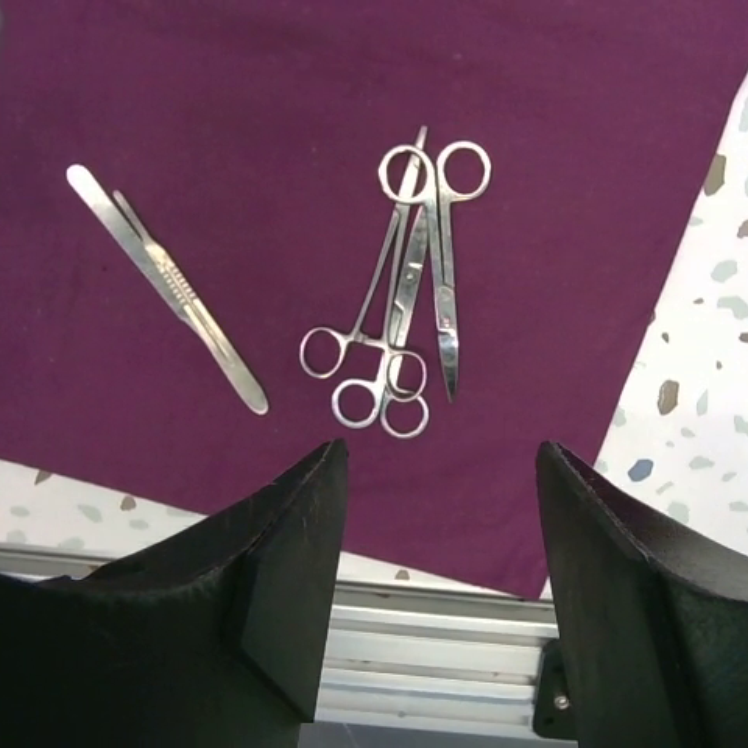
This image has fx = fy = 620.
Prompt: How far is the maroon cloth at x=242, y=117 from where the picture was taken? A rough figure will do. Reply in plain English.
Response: The camera sees the maroon cloth at a depth of 30 cm.

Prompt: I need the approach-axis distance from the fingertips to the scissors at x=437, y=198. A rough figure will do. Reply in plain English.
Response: Counting only the direction the gripper points, the scissors at x=437, y=198 are ahead of the jaw tips by 19 cm.

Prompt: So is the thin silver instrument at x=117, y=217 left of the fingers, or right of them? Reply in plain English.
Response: To center on the thin silver instrument at x=117, y=217, the arm must translate left.

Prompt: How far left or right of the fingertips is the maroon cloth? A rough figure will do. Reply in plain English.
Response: The left/right gap between the gripper fingers and the maroon cloth measures 10 cm to the left.

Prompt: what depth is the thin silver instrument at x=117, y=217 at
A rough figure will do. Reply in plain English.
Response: The distance from the camera to the thin silver instrument at x=117, y=217 is 32 cm.

